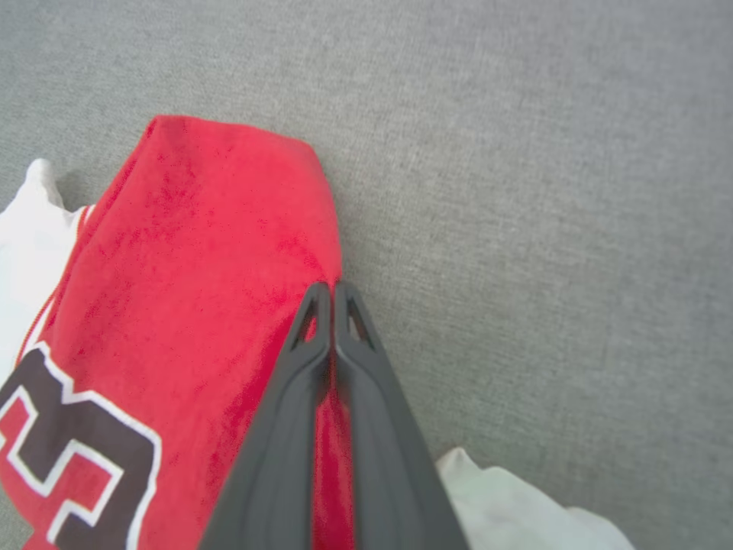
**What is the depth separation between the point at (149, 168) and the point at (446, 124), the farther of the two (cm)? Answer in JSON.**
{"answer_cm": 4}

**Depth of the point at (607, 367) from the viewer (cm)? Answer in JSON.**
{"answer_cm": 15}

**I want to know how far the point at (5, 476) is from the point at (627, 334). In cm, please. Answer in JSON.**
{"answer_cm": 22}

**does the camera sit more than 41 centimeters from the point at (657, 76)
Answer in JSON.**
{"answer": false}

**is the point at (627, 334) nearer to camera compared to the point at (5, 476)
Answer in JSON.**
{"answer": false}

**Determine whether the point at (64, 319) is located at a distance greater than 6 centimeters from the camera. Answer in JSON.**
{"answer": true}

